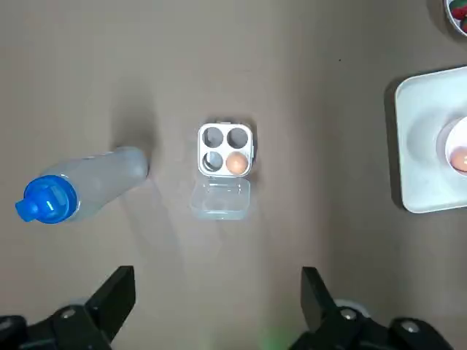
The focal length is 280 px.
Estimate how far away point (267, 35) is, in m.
0.524
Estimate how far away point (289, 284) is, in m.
0.622
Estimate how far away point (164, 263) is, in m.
0.633
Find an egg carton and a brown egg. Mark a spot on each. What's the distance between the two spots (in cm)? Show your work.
Egg carton: pixel (220, 138), depth ≈ 55.3 cm
Brown egg: pixel (237, 162), depth ≈ 53.3 cm
Difference across the image ≈ 5.8 cm
Depth difference = 55.3 − 53.3 = 2.0 cm
Straight-line distance = √(difference across the image² + depth difference²) = √(5.8² + 2.0²) = 6.1 cm
